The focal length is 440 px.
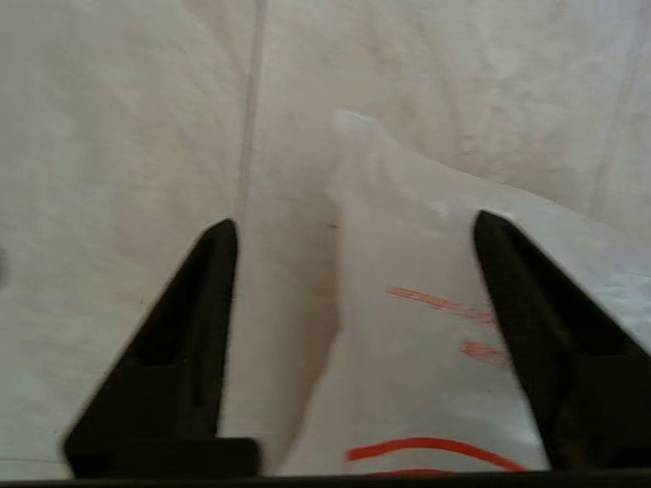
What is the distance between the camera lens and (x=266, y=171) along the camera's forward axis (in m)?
0.366

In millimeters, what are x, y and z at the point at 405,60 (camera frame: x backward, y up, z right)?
(-347, 144, 62)

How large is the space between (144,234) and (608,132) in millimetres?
394

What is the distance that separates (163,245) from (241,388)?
0.146 m

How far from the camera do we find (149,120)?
1.147ft

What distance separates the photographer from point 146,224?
1.210 feet

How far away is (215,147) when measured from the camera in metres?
0.359

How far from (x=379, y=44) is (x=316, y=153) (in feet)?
0.316

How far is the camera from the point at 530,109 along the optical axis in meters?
0.360

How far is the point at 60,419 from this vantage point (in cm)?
39.6

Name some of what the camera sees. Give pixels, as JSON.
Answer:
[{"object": "new bag", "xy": [425, 353]}]

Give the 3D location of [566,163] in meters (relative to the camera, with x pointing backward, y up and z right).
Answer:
(-0.370, 0.067, 0.200)

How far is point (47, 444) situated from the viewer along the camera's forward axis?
40.1 centimetres

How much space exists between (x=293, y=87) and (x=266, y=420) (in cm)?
29.3

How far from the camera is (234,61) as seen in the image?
13.45 inches
